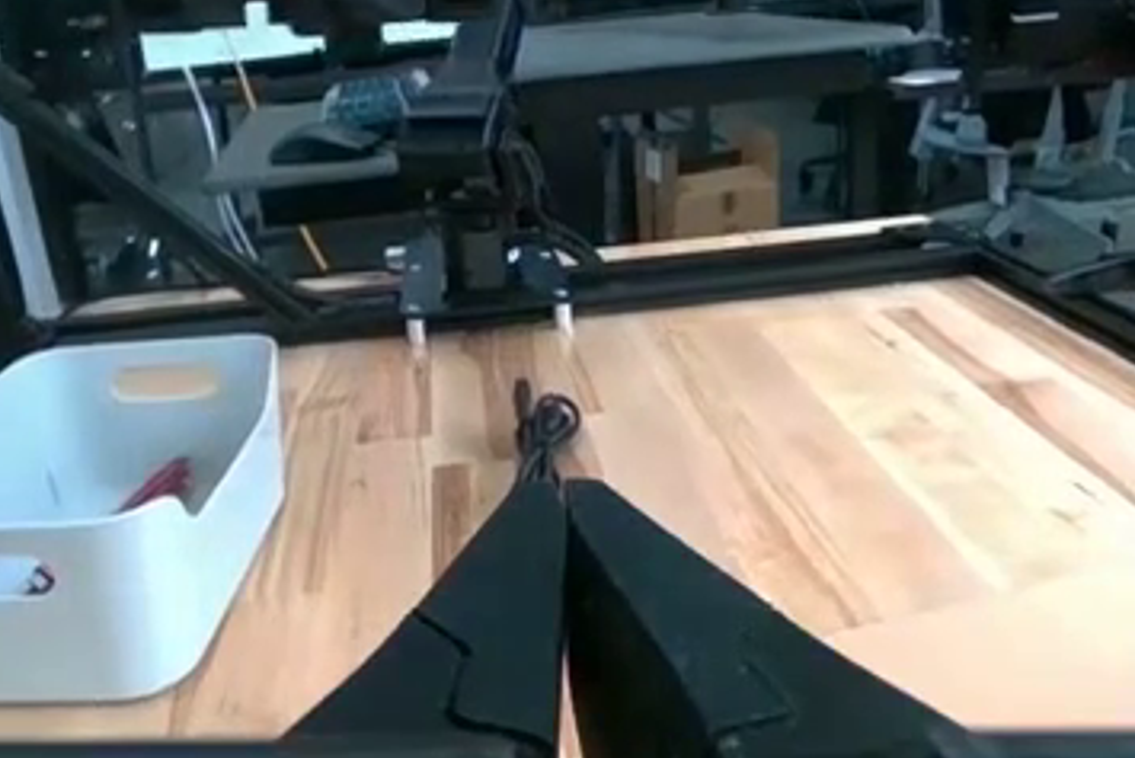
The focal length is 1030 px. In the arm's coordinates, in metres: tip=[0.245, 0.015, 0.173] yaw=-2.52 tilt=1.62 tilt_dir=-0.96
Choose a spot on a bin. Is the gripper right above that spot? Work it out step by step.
Bin: at (68, 564)
Going straight down, the gripper lands: below the image
Error right in the image ~ -0.167 m
Error up in the image ~ 0.232 m
Image right, in the arm's axes = (cos(yaw), sin(yaw)) = (cos(-2.52), sin(-2.52)) = (-0.813, -0.582)
Image up, in the arm's axes = (-sin(yaw), cos(yaw)) = (0.582, -0.813)
Move = error right * image right + error up * image up = -0.167 * (-0.813, -0.582) + 0.232 * (0.582, -0.813) = (0.271, -0.091) m
New position = tip + move = (0.245, 0.015) + (0.271, -0.091) = (0.516, -0.076) m
Length of the move = sqrt(0.271**2 + (-0.091)**2) = 0.286 m
Lined up (within 0.02 m)? 0.286 >= 0.02, so no
